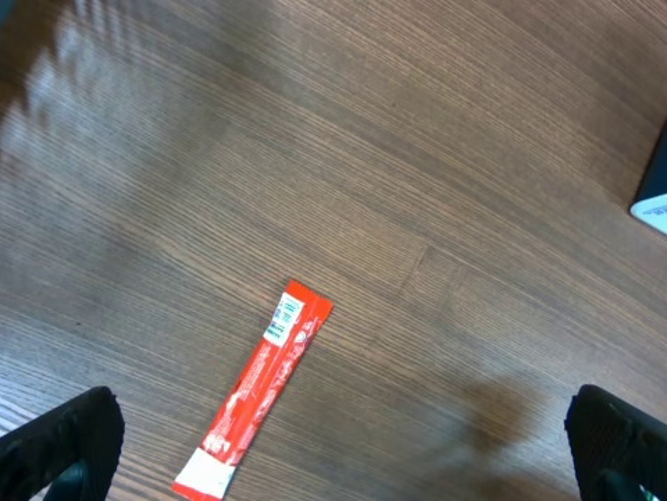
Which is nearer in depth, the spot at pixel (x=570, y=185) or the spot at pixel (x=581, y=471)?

The spot at pixel (x=581, y=471)

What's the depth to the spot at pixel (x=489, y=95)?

About 34.3 centimeters

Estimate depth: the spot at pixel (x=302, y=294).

About 31.5 centimeters

